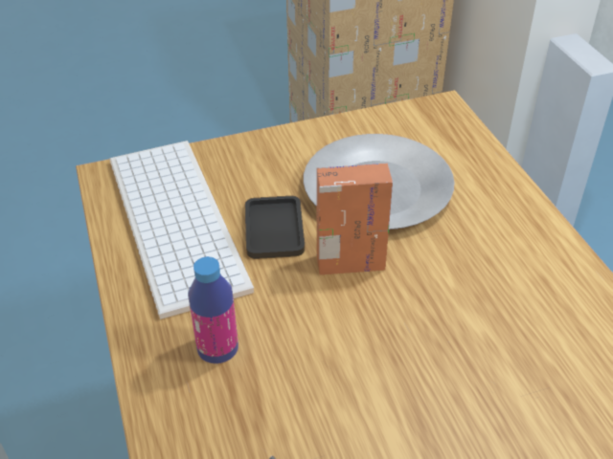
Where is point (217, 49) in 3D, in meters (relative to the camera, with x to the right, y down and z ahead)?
(-0.379, -0.772, 3.329)

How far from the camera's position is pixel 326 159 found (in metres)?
1.252

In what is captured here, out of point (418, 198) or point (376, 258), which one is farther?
point (418, 198)

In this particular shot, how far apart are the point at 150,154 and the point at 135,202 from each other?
12.3cm

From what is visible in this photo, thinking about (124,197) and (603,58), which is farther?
(603,58)

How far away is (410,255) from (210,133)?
1.882 m

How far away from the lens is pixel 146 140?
9.364ft

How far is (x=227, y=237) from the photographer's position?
112.2 cm

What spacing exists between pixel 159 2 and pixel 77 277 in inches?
70.21

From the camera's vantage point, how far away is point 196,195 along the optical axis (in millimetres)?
1187

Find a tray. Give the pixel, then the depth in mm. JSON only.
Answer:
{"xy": [274, 227], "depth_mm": 1154}

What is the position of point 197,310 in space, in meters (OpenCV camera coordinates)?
(-0.127, 0.095, 0.911)

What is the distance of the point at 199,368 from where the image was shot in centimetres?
96.9

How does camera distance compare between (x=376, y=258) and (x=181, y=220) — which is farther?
(x=181, y=220)

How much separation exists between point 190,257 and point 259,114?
1.936 m

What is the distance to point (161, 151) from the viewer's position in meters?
1.270

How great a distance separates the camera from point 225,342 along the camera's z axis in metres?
0.953

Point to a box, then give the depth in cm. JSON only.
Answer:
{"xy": [352, 218], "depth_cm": 101.7}

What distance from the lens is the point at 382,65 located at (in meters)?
2.202
